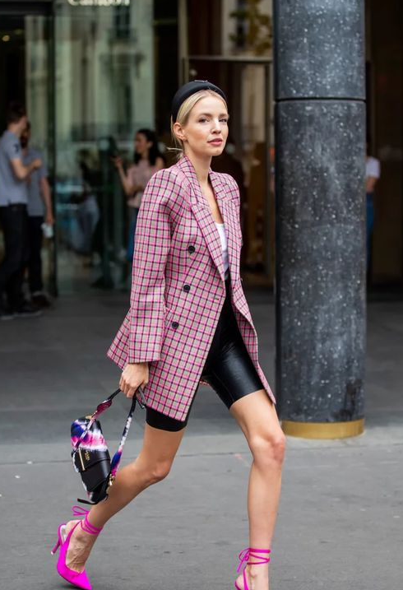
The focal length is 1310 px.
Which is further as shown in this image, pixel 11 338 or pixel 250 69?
pixel 250 69

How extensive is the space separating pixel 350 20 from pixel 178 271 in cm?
322

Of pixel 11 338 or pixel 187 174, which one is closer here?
pixel 187 174

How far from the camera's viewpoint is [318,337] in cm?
729

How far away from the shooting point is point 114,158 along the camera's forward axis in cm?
1531

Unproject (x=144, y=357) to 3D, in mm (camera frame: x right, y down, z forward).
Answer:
(-193, 211, 4442)

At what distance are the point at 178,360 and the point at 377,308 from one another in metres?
9.42

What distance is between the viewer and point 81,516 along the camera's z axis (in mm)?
5932

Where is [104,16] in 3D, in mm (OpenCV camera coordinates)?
(-1140, -3261, 15405)

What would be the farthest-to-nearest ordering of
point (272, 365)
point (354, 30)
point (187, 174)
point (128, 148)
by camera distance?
point (128, 148) → point (272, 365) → point (354, 30) → point (187, 174)

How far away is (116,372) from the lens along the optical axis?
9804mm

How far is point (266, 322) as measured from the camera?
1260 centimetres

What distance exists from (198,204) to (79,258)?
11185mm

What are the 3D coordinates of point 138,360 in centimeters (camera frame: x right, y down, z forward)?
(-21, 22, 445)

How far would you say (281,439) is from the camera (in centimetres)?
449

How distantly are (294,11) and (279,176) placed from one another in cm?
91

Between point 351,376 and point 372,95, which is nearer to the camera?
point 351,376

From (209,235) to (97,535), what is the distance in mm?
1219

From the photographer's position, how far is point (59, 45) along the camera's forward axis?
15.5m

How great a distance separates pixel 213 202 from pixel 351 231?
2.76 m

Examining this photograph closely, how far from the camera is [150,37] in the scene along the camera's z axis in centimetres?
1558

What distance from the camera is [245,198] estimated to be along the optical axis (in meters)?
16.7

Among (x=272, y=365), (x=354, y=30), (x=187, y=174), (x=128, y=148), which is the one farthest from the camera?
(x=128, y=148)
